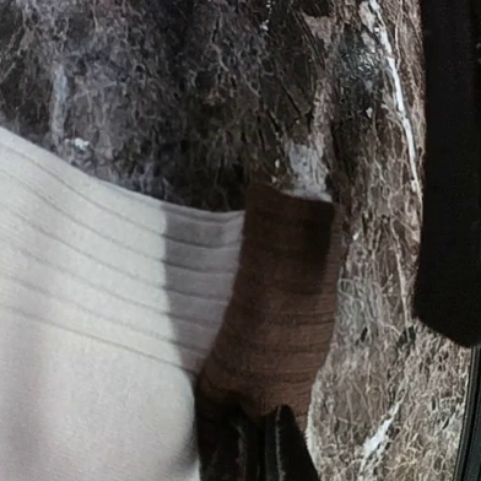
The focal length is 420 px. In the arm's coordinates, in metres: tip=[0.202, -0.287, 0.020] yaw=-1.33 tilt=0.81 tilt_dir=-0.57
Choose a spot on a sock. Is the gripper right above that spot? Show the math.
Sock: pixel (268, 355)
Going straight down, the gripper lands at: (231, 409)
Error right in the picture ≈ -0.002 m
Error up in the picture ≈ 0.019 m
Picture right, in the arm's axes = (cos(yaw), sin(yaw)) = (cos(-1.33), sin(-1.33)) = (0.238, -0.971)
Picture up, in the arm's axes = (-sin(yaw), cos(yaw)) = (0.971, 0.238)
Move = error right · picture right + error up · picture up = -0.002 · (0.238, -0.971) + 0.019 · (0.971, 0.238) = (0.018, 0.006) m
Goal = tip + move = (0.202, -0.287) + (0.018, 0.006) = (0.220, -0.281) m
Length of the move = √(0.018² + 0.006²) = 0.019 m
Lined up (within 0.02 m)? 0.019 < 0.02, so yes
